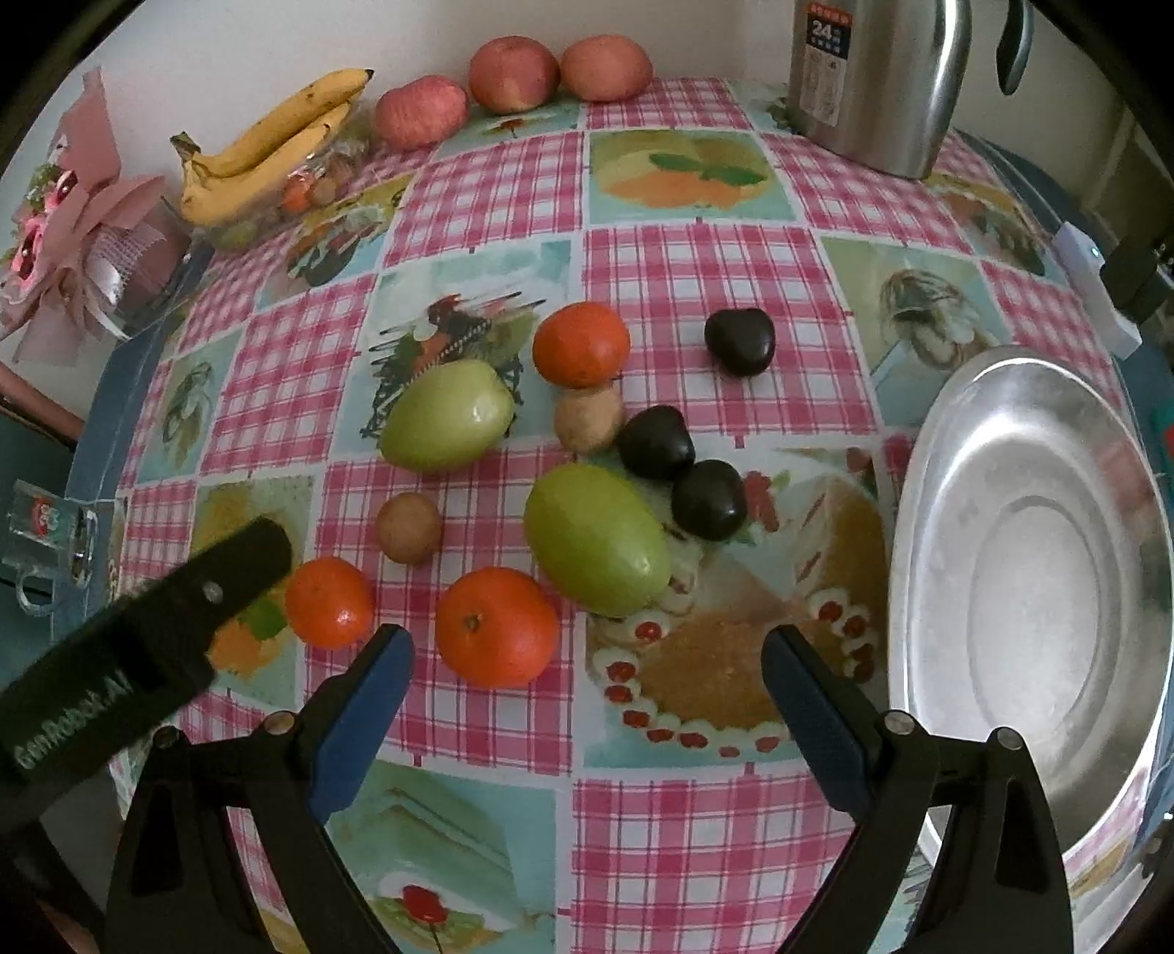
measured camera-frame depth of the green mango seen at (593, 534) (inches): 4.9
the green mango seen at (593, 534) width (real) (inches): 1.9
